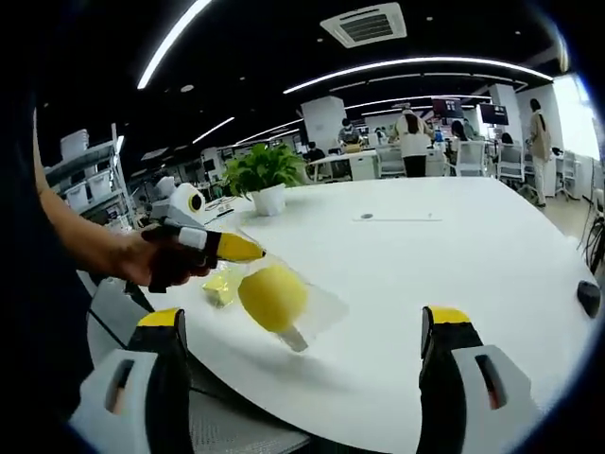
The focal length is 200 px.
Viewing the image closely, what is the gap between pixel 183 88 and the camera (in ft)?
8.02

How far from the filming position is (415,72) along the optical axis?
3.20m

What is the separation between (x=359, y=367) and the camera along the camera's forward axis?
19.9 cm

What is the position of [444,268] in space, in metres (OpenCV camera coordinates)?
(0.279, 0.088, 0.316)

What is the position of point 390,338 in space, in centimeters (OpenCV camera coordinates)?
(12.2, 16.1, 22.7)

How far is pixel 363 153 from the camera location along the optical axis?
125.15 inches

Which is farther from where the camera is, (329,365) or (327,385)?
(329,365)

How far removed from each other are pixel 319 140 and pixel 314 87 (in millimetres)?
1640

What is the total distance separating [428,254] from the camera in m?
0.37

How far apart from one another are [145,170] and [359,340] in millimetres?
6651

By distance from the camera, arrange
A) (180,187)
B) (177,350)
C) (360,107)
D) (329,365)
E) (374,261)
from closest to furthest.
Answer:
1. (177,350)
2. (329,365)
3. (180,187)
4. (374,261)
5. (360,107)

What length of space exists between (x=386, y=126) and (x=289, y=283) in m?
6.85

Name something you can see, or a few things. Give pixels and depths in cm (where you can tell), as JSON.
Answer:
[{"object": "potted plant", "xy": [265, 175]}, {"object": "clear plastic sheet", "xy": [321, 307]}, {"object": "white table", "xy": [454, 255], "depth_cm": 33.6}, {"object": "smaller yellow block", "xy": [222, 284], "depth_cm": 38.3}]

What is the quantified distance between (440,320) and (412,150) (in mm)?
2783

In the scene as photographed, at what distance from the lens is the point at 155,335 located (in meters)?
0.06

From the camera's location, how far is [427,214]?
0.55 m

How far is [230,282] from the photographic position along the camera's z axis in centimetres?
39.1

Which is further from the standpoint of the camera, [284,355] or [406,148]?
[406,148]
